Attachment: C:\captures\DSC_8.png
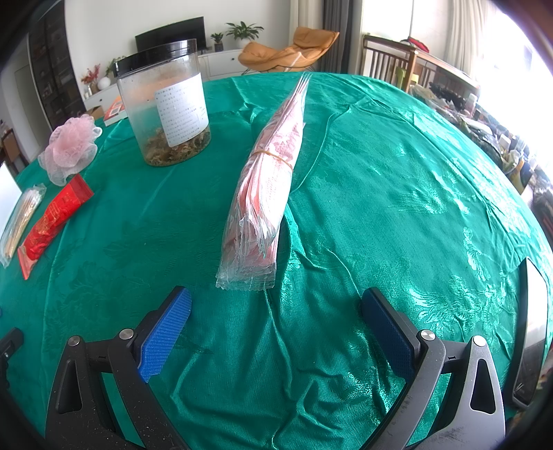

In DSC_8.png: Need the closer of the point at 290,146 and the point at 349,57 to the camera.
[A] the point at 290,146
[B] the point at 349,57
A

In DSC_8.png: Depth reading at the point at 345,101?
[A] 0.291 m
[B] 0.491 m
A

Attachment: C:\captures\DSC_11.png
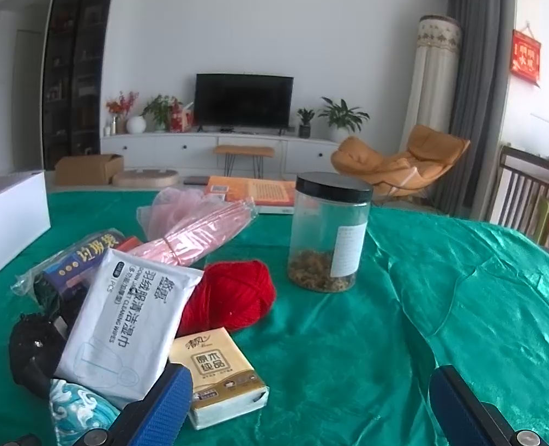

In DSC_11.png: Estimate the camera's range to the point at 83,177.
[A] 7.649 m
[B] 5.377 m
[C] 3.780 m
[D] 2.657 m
D

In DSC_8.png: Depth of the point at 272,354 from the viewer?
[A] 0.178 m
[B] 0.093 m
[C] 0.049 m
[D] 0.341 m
B

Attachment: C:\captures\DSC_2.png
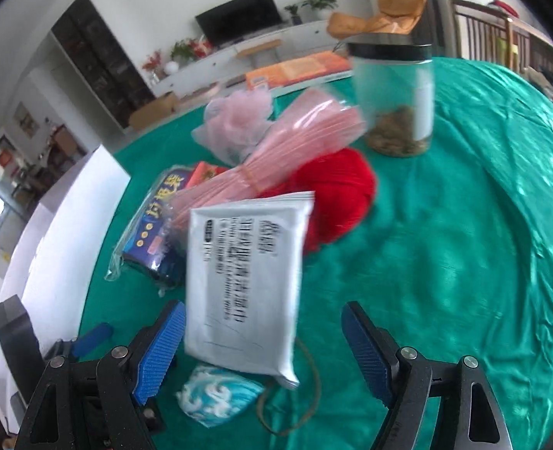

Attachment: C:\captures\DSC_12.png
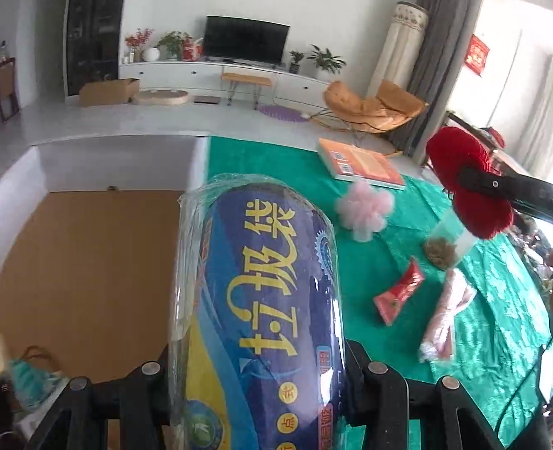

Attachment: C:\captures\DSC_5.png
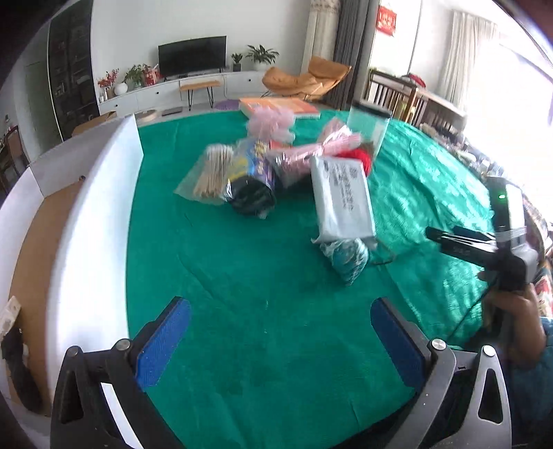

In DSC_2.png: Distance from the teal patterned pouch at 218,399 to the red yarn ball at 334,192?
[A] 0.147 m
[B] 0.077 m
A

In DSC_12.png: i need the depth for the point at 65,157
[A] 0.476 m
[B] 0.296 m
B

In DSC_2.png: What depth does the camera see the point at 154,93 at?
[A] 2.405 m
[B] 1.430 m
A

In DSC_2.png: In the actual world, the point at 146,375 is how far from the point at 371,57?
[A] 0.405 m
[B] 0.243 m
B

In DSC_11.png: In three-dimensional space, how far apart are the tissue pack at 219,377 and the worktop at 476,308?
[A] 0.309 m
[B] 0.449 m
A

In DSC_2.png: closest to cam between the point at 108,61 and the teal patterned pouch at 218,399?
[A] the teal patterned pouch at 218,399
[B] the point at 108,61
A

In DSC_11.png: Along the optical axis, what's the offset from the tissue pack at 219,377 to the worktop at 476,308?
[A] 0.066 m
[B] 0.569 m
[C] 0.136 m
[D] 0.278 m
C

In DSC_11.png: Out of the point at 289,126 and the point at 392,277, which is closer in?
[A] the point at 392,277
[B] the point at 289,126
A

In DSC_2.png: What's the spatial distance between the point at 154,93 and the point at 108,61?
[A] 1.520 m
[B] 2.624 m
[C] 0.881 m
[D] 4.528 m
C

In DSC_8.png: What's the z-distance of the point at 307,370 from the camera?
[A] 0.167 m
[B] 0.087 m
B

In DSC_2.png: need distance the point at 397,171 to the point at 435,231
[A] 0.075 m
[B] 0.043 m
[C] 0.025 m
A

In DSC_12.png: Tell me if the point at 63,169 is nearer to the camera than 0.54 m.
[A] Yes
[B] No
A

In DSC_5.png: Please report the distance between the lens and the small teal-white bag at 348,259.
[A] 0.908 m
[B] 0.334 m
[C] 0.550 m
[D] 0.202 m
D

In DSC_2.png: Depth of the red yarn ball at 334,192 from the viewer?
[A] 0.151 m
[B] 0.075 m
A

